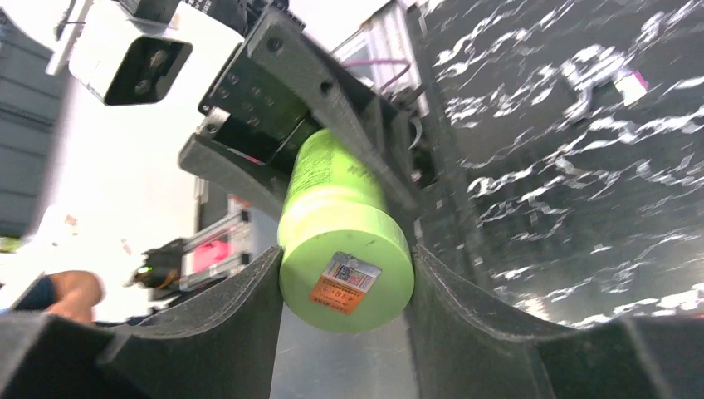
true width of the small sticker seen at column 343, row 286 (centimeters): 1.8
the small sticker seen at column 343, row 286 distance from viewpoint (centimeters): 13.2
